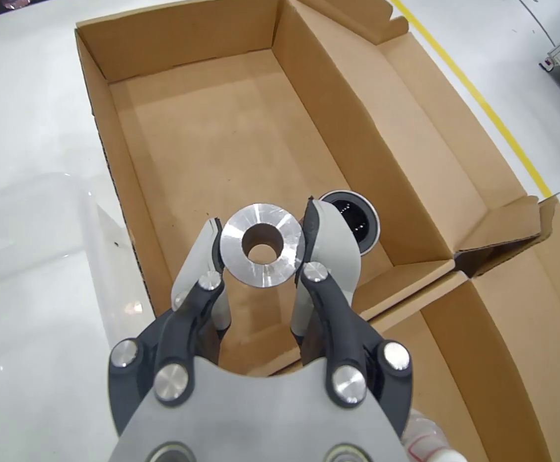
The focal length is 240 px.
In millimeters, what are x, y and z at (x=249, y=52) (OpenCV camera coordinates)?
(-40, -227, 283)

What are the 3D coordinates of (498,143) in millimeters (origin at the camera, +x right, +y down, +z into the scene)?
(1266, -503, 1314)

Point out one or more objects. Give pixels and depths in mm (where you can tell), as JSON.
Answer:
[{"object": "black cylindrical bearing", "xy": [356, 216], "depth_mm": 182}, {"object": "shiny metal ring", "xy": [236, 238]}]

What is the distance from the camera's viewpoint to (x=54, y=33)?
0.808 feet

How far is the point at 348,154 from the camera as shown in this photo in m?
0.245

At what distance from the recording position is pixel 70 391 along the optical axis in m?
0.173

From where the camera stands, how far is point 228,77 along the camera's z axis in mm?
268

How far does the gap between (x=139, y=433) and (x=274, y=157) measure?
0.783 ft

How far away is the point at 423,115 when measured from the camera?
33.1 centimetres

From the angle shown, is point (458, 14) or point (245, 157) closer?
point (245, 157)

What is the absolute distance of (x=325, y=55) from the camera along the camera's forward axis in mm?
222

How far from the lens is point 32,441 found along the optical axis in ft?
0.519

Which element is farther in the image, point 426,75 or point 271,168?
point 426,75

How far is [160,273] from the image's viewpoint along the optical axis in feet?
0.576

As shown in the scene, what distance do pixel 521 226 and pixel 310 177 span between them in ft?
0.632

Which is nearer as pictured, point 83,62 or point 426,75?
point 83,62

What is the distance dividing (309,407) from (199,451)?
2.5 centimetres

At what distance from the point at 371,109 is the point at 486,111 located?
1779 mm
